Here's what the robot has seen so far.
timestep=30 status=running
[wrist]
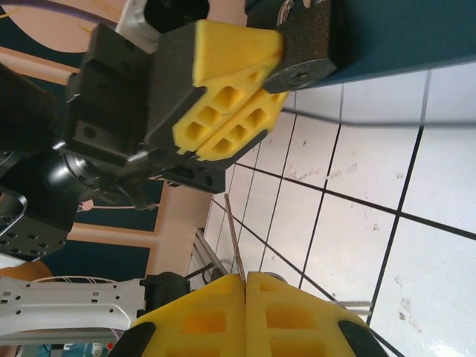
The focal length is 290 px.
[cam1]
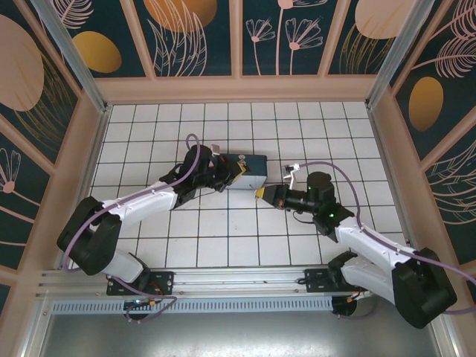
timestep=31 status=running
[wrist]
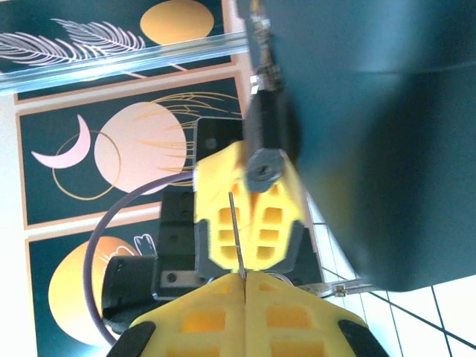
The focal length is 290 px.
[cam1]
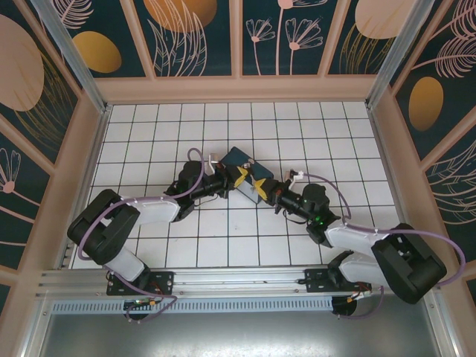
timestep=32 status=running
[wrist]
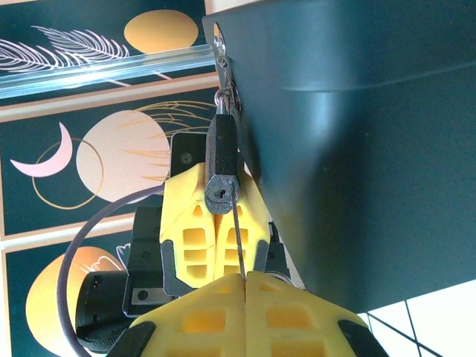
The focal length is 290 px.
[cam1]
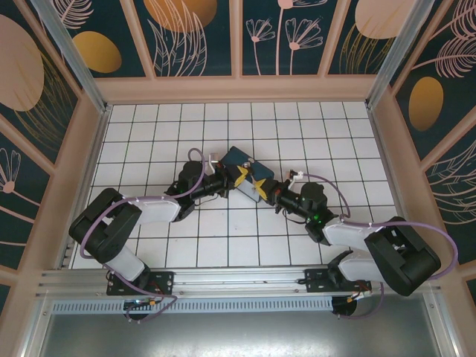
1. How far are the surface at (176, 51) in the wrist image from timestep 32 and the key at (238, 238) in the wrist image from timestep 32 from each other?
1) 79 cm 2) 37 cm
1) 79 cm
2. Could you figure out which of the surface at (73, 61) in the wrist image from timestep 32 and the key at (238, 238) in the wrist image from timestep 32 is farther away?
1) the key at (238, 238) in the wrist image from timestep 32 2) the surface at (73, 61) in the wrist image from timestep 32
2) the surface at (73, 61) in the wrist image from timestep 32
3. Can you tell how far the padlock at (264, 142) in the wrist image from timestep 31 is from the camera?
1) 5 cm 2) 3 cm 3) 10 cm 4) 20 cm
3) 10 cm
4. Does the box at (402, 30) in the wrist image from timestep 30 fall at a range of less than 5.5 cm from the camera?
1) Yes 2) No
2) No
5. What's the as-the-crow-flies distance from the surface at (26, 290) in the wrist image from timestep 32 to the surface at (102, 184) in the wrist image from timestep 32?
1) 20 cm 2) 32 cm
2) 32 cm
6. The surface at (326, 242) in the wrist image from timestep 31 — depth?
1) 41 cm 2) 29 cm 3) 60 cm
3) 60 cm
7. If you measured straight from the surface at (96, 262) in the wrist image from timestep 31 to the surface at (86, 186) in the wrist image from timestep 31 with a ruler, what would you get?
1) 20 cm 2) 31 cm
1) 20 cm
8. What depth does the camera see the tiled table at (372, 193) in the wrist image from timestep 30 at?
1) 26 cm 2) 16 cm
1) 26 cm
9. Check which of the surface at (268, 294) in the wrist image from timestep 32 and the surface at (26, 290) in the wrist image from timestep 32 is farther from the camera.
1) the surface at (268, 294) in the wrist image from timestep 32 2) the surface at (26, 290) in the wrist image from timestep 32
2) the surface at (26, 290) in the wrist image from timestep 32
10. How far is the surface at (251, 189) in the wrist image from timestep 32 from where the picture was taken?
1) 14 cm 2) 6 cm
1) 14 cm
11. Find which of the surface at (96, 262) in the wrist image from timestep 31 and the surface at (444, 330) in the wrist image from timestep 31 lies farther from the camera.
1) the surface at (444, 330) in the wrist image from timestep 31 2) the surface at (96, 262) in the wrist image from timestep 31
2) the surface at (96, 262) in the wrist image from timestep 31
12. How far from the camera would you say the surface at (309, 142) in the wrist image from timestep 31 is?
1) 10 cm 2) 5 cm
1) 10 cm
